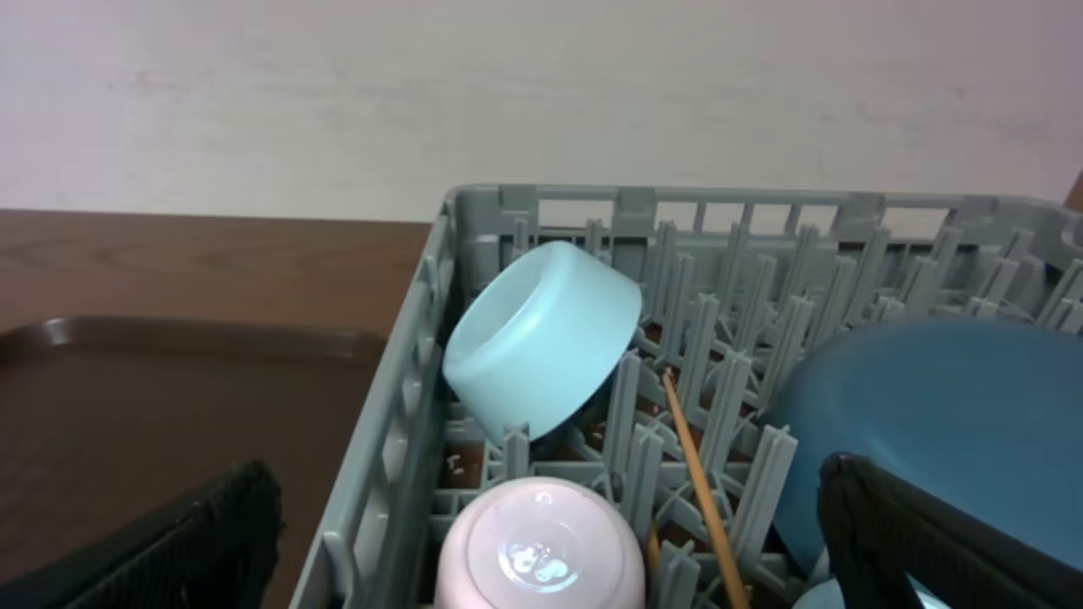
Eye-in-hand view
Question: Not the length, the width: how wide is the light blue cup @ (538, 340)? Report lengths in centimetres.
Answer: 10.2

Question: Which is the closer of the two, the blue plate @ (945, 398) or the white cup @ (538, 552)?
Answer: white cup

